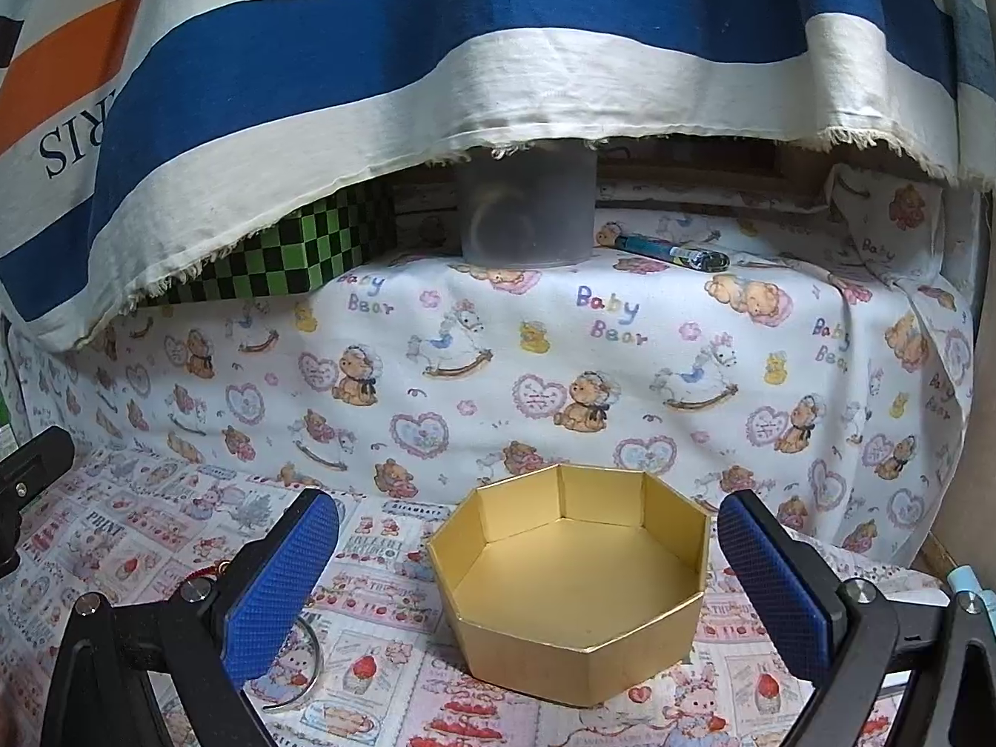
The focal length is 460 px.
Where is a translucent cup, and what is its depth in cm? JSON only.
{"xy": [526, 216], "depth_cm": 22.6}
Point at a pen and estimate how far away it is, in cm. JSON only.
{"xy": [671, 253], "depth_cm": 24.0}
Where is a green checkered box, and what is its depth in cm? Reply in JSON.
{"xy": [293, 253], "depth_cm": 20.3}
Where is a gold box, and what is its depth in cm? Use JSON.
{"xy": [574, 602], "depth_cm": 19.0}
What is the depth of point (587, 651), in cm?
12.6
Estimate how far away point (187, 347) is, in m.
0.254
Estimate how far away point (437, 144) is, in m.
0.171
